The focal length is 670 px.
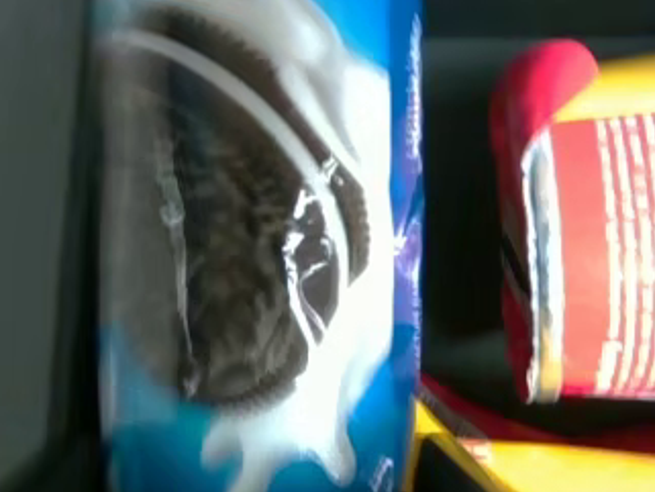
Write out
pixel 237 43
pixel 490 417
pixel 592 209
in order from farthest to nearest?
1. pixel 490 417
2. pixel 592 209
3. pixel 237 43

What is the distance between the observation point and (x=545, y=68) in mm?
116

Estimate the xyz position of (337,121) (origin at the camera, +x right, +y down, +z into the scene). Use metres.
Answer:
(0.001, -0.014, 0.073)

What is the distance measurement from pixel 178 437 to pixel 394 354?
26 mm

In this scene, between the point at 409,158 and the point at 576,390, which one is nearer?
the point at 409,158

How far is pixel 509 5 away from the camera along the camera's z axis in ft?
0.527

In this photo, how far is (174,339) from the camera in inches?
2.90

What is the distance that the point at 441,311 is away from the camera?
0.179 metres

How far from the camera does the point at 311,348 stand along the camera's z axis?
0.073 metres

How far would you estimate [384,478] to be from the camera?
77 millimetres

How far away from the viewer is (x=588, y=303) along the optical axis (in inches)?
4.34

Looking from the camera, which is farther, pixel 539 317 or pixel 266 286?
pixel 539 317

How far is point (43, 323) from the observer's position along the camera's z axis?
20.3 centimetres

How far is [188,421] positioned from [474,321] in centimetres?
11.7

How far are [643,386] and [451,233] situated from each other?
0.070 metres

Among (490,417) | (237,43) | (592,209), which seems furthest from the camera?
(490,417)

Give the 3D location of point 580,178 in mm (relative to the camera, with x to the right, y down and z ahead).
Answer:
(40, -11, 110)

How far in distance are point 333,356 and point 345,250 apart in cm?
1.2

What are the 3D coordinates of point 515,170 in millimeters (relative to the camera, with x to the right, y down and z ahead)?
(31, -13, 115)

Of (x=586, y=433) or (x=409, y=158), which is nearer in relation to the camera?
(x=409, y=158)

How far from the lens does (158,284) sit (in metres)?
0.074

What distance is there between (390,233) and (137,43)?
1.43 inches

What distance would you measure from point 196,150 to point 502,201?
65 mm
